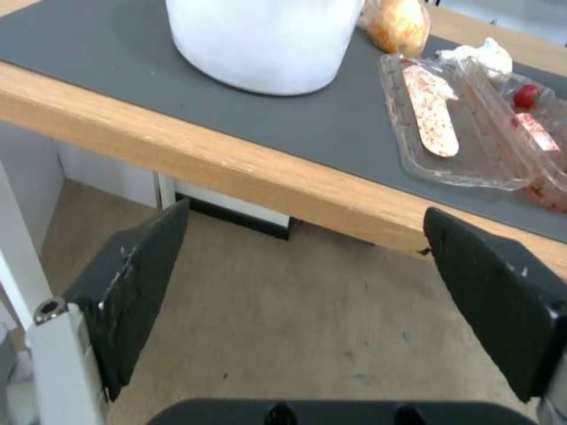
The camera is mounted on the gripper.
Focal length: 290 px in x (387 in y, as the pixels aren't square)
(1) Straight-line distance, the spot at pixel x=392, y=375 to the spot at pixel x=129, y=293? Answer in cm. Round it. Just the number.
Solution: 106
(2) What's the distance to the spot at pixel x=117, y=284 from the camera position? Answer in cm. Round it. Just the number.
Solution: 7
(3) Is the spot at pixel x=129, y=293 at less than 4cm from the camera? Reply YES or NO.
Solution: NO
